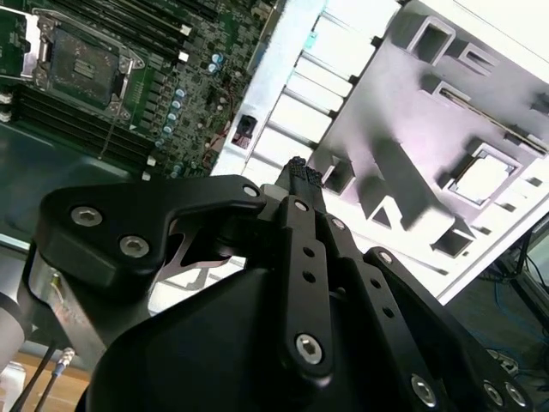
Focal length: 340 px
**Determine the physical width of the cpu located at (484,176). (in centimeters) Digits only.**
5.9

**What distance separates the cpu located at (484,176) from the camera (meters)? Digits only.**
0.366

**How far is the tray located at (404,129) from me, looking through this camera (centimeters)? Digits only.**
35.9

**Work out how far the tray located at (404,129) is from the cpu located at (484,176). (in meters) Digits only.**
0.103

